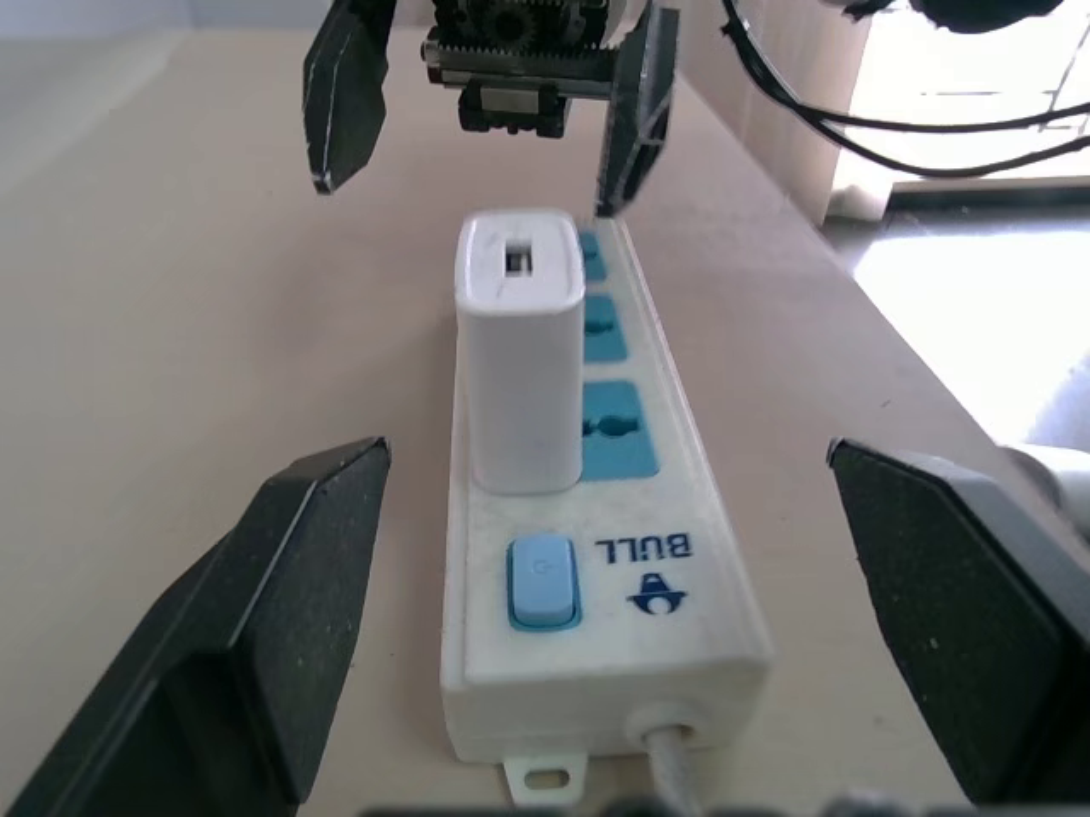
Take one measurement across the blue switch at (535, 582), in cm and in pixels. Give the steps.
Real size ≈ 1.2 cm
Edge pixels: (508, 582), (576, 582)
Size in the image = 576 − 508 = 68 px
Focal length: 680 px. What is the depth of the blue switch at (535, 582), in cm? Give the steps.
Depth = focal length × real size ÷ size in the image = 680 × 1.2 ÷ 68 = 12.0 cm
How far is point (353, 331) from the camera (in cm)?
23.4
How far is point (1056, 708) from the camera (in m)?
0.060
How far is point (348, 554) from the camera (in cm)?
8.5
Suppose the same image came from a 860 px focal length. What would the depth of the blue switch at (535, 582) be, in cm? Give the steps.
Depth = focal length × real size ÷ size in the image = 860 × 1.2 ÷ 68 = 15.2 cm
